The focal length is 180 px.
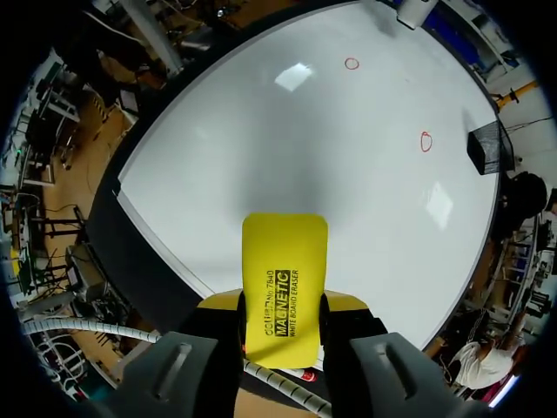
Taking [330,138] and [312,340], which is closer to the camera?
[312,340]

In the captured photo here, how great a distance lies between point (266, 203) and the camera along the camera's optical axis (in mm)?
194

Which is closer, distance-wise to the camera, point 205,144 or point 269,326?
point 269,326

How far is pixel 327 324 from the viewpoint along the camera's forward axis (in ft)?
0.230

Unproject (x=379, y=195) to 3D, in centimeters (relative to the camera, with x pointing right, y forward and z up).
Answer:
(11.5, 19.6, 2.1)

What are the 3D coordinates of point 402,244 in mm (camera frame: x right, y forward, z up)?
(152, 195, -39)

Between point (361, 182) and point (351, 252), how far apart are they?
0.267 feet

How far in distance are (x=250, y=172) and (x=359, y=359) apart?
18.7cm

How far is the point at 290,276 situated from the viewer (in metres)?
0.091

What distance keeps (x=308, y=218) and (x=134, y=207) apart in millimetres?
238

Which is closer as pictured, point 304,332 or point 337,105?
point 304,332

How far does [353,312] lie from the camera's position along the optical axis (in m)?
0.074

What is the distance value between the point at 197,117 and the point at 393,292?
341 millimetres

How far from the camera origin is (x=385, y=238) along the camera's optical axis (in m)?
0.195

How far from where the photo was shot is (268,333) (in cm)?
8.6

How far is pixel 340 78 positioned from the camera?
197 millimetres

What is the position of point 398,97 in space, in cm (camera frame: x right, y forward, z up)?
(17.6, 19.8, 17.6)

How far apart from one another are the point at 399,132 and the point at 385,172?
70 millimetres

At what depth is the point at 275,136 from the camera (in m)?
0.195

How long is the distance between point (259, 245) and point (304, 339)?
60 mm

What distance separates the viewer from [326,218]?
0.638ft
